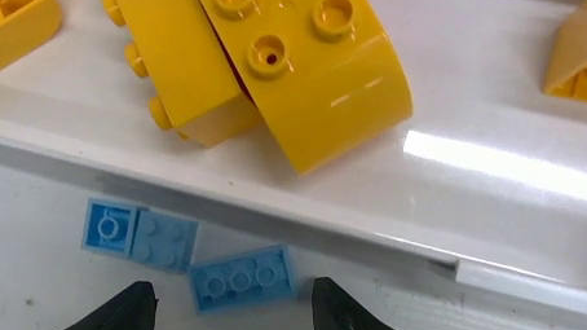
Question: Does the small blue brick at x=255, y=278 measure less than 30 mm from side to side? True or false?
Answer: true

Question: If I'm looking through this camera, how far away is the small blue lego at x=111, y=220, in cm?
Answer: Roughly 16 cm.

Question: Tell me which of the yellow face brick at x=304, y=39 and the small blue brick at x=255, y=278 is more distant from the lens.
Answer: My answer is the small blue brick.

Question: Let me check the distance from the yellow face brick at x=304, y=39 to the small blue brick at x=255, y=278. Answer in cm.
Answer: That's roughly 7 cm.

